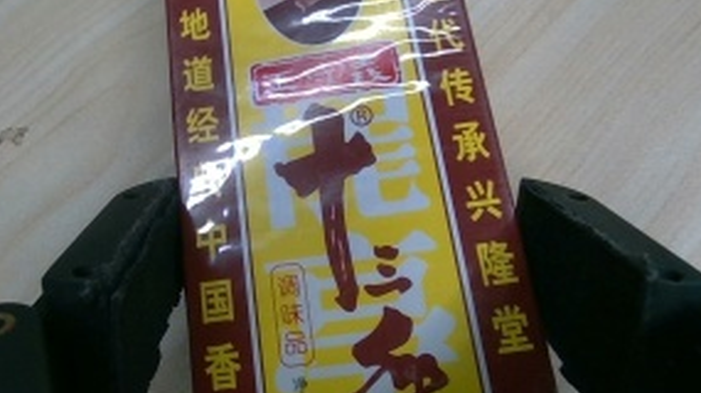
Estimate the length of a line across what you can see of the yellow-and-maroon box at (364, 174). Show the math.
Actual span ≈ 5.0 cm
Edge pixels: (183, 188), (502, 164)
Span in pixels = √((502 − 183)² + (188 − 164)²) = 320 px
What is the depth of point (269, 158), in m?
0.084
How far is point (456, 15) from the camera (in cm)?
9.1
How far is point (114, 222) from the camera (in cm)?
7.6
